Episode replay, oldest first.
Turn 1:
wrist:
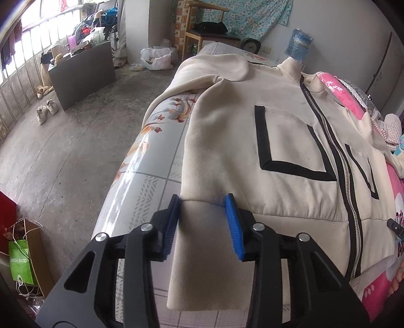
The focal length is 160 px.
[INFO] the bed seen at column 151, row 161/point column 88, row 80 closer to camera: the bed seen at column 151, row 161
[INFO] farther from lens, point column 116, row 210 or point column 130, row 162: point column 130, row 162
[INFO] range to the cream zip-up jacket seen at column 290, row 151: 17.5 cm
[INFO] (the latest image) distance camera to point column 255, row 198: 14.0 cm
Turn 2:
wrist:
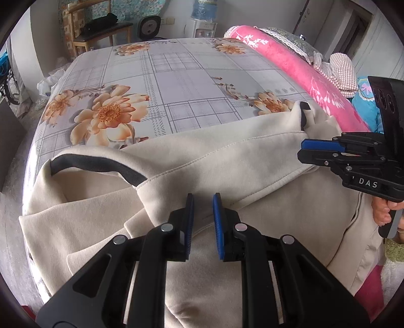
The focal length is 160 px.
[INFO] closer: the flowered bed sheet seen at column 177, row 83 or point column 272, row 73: the flowered bed sheet seen at column 177, row 83
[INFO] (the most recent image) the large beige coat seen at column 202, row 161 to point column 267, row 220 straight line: 8.5 cm
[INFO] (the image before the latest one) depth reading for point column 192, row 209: 11.3 cm
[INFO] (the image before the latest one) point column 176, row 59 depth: 136.0 cm
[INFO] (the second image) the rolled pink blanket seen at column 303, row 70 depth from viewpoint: 34.5 cm
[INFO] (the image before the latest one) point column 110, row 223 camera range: 11.3 cm
